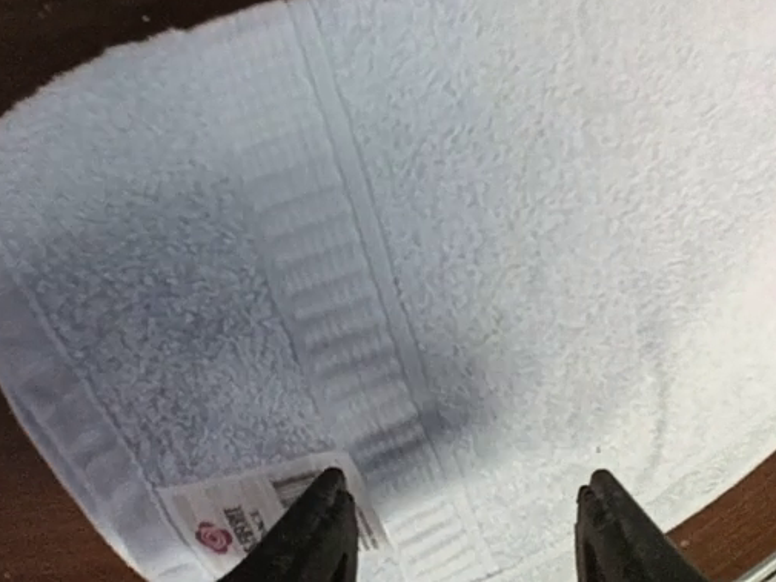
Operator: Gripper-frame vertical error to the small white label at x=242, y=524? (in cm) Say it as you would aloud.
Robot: two centimetres down
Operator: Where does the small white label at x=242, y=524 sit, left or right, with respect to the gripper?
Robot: left
